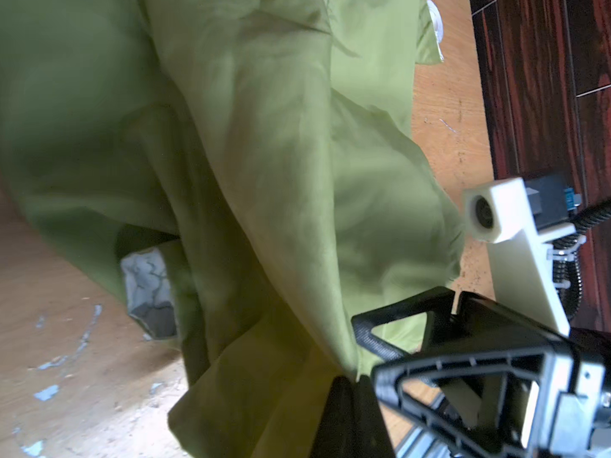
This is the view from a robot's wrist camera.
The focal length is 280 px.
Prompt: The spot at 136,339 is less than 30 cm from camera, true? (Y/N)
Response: Y

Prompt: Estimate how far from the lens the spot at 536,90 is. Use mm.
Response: 510 mm, roughly.

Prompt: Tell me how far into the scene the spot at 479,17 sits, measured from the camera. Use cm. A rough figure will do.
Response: I'd estimate 57 cm.

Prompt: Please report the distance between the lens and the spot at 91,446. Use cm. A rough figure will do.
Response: Somewhere near 18 cm.

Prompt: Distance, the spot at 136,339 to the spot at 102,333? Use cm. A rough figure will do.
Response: Approximately 2 cm.

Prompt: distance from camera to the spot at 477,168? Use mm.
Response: 511 mm from the camera.

